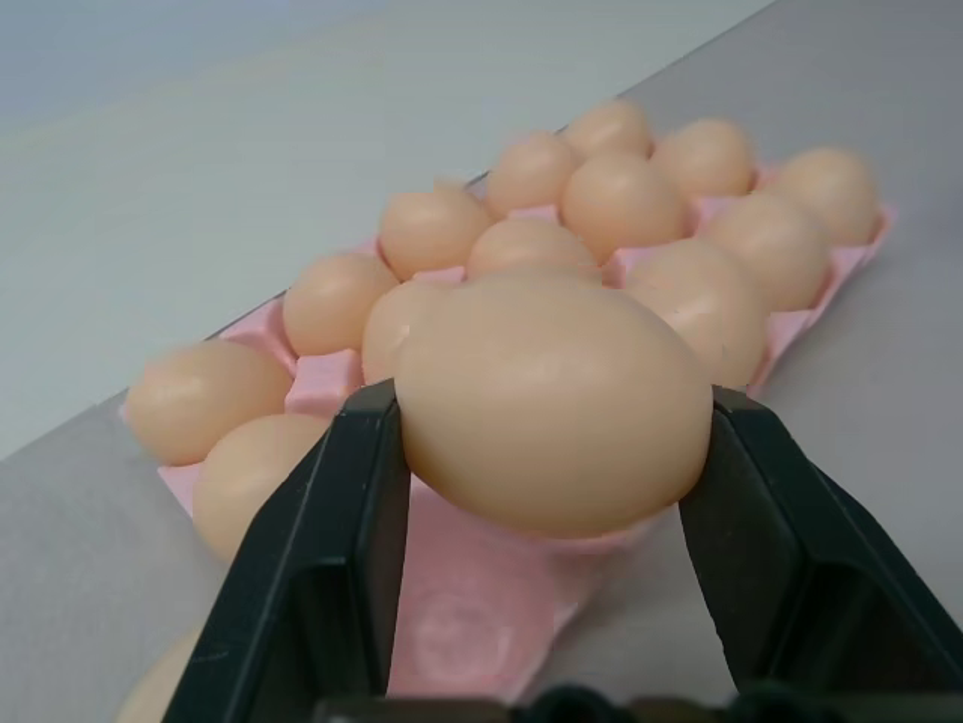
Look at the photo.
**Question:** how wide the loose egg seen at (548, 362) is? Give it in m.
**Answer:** Something like 0.045 m.

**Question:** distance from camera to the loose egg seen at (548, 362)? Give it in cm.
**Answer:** The camera is 7.8 cm from the loose egg seen at (548, 362).

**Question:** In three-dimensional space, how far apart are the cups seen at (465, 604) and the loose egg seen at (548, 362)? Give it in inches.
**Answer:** Looks like 3.1 in.

